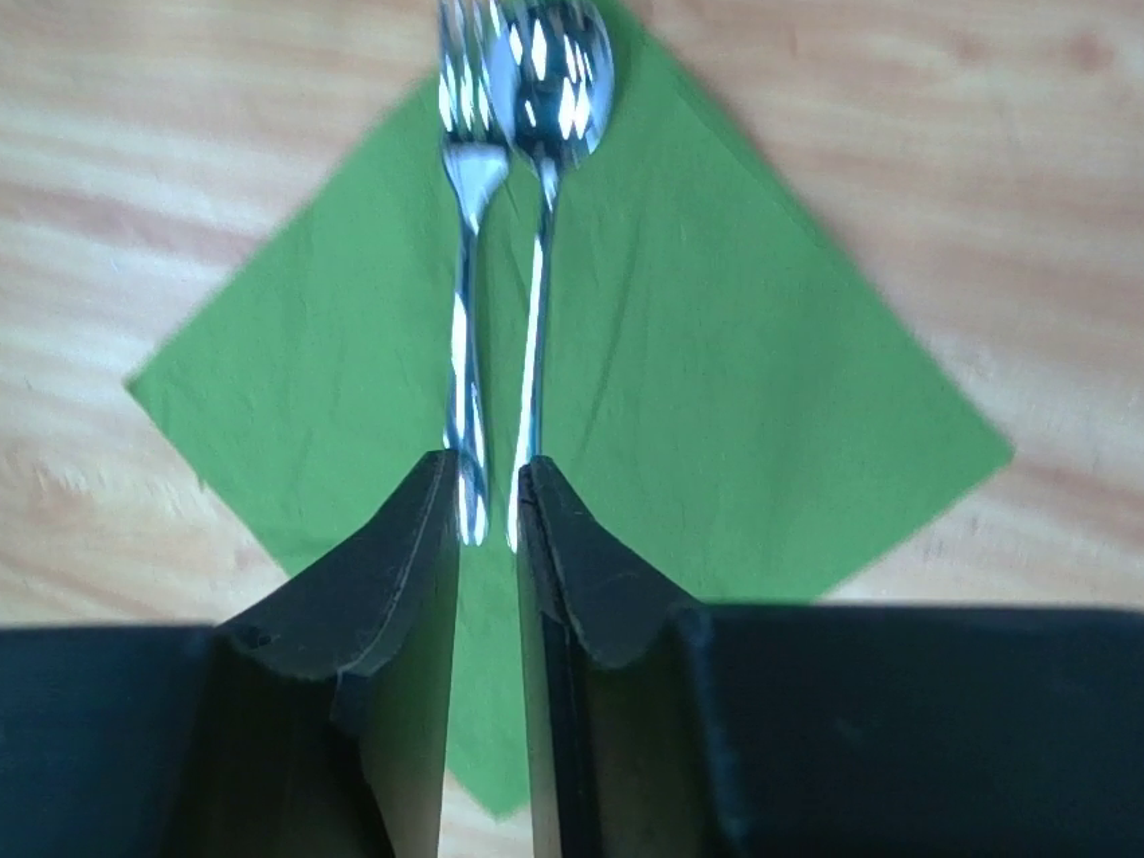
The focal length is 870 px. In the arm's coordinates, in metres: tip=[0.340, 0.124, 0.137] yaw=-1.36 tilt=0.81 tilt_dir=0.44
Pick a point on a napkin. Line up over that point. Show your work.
Napkin: at (763, 437)
Going straight down, the gripper lands at: (582, 389)
Offset right in the picture: about 0.054 m
Offset up in the picture: about -0.012 m
Picture right, in the arm's axes = (cos(yaw), sin(yaw)) = (cos(-1.36), sin(-1.36)) = (0.209, -0.978)
Picture up, in the arm's axes = (-sin(yaw), cos(yaw)) = (0.978, 0.209)
Move = offset right * picture right + offset up * picture up = 0.054 * (0.209, -0.978) + (-0.012) * (0.978, 0.209) = (0.000, -0.055) m
New position = tip + move = (0.340, 0.124) + (0.000, -0.055) = (0.340, 0.069) m
Length of the move = sqrt(0.000^2 + (-0.055)^2) = 0.055 m
Already lined up (within 0.02 m)? 0.055 >= 0.02, so no
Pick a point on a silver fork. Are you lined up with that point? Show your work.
Silver fork: at (477, 151)
Going straight down, the gripper lands at: (582, 389)
Offset right in the picture: about -0.031 m
Offset up in the picture: about 0.073 m
Picture right, in the arm's axes = (cos(yaw), sin(yaw)) = (cos(-1.36), sin(-1.36)) = (0.209, -0.978)
Picture up, in the arm's axes = (-sin(yaw), cos(yaw)) = (0.978, 0.209)
Move = offset right * picture right + offset up * picture up = -0.031 * (0.209, -0.978) + 0.073 * (0.978, 0.209) = (0.065, 0.046) m
New position = tip + move = (0.340, 0.124) + (0.065, 0.046) = (0.405, 0.170) m
Length of the move = sqrt(0.065^2 + 0.046^2) = 0.080 m
Lined up (within 0.02 m)? 0.080 >= 0.02, so no
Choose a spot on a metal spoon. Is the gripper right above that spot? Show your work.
Metal spoon: at (548, 54)
Going straight down, the gripper lands at: (582, 389)
Offset right in the picture: about -0.008 m
Offset up in the picture: about 0.098 m
Picture right, in the arm's axes = (cos(yaw), sin(yaw)) = (cos(-1.36), sin(-1.36)) = (0.209, -0.978)
Picture up, in the arm's axes = (-sin(yaw), cos(yaw)) = (0.978, 0.209)
Move = offset right * picture right + offset up * picture up = -0.008 * (0.209, -0.978) + 0.098 * (0.978, 0.209) = (0.094, 0.028) m
New position = tip + move = (0.340, 0.124) + (0.094, 0.028) = (0.434, 0.152) m
Length of the move = sqrt(0.094^2 + 0.028^2) = 0.098 m
Lined up (within 0.02 m)? 0.098 >= 0.02, so no
